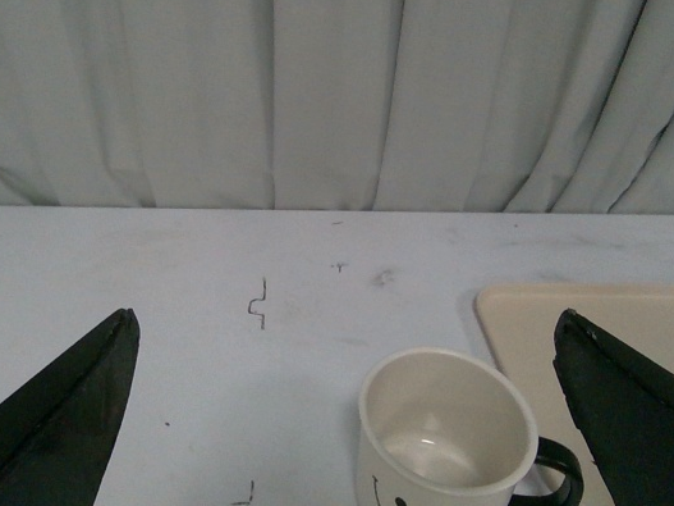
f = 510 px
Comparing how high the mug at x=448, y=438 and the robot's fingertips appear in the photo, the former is lower.
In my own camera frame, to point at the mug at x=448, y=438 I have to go down.
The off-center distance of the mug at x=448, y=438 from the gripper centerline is 10.0 centimeters right.
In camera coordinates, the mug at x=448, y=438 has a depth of 35.0 centimeters.
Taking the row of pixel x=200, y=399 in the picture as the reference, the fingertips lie above it.
